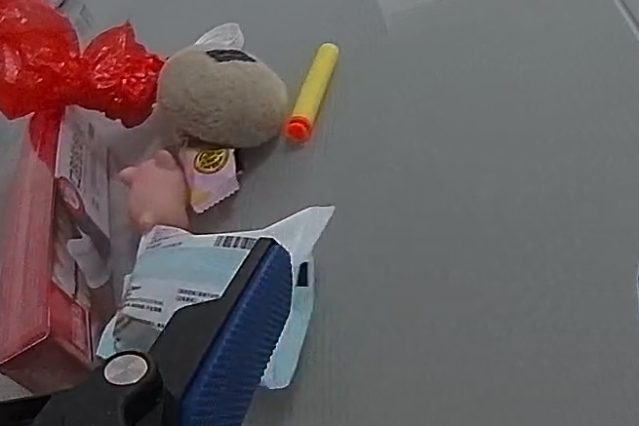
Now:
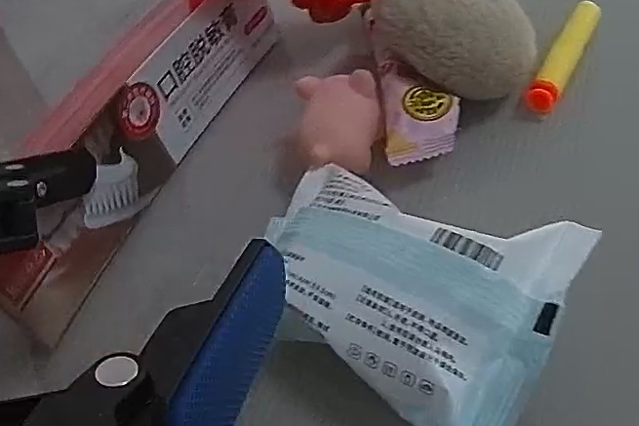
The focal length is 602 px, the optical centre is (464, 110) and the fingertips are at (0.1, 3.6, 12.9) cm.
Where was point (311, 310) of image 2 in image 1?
[153, 319]
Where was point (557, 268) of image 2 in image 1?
[306, 239]
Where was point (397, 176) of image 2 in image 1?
[209, 220]
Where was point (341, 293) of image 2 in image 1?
[167, 299]
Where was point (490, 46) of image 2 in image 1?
[242, 103]
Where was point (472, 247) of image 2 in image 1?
[250, 241]
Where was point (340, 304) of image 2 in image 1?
[168, 306]
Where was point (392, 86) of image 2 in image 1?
[187, 155]
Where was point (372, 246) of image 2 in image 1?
[181, 263]
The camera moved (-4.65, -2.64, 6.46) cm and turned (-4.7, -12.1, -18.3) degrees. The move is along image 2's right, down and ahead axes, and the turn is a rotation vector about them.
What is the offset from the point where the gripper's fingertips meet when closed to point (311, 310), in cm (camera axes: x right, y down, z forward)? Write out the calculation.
Same point in image 1: (153, 319)
Lens distortion: large, but it mostly cancels out here
Corrected for the turn = (153, 319) rotated by (4.7, 12.1, 18.3) degrees = (266, 173)
Parallax in y = 173 - 310 = -137 px
Pixels from centre = 173 - 110 = 63 px
Depth = (focal length * move down - pixels from centre * move ahead) / parallax = (602 * (-2.64) - 63 * 6.46) / (-137) = (-1589.28 - 406.98) / (-137) = -1996.26 / (-137) = 14.6 cm
Right of the camera ≈ -3.9 cm
Down from the camera ≈ 5.2 cm
From the fingertips = (right, down, depth) - fingertips = (-3.9, 5.2, 14.6) - (0.1, 3.6, 12.9) = (-4.0, 1.6, 1.7) cm
Between the fingers? no
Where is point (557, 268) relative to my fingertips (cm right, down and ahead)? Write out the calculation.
Same point in image 1: (306, 239)
Lens distortion: too large to triangulate
Depth by eye ≈ 15.7 cm
Right of the camera ≈ 2.5 cm
Down from the camera ≈ 4.3 cm
From the fingertips = (right, down, depth) - fingertips = (2.5, 4.3, 15.7) - (0.1, 3.6, 12.9) = (2.4, 0.7, 2.8) cm
Between the fingers? no
